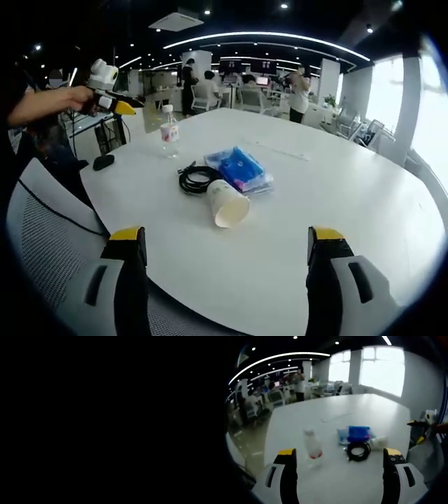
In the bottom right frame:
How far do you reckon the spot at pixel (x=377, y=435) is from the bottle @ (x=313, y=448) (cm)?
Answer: 39.6 cm
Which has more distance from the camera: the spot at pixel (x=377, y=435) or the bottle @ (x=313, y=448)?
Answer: the spot at pixel (x=377, y=435)
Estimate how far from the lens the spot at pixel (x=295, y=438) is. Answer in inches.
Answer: 14.0 in
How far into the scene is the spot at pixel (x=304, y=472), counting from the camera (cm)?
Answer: 20.7 cm
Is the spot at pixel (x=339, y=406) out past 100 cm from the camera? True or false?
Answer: false
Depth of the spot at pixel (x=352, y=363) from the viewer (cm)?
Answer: 256.5 cm
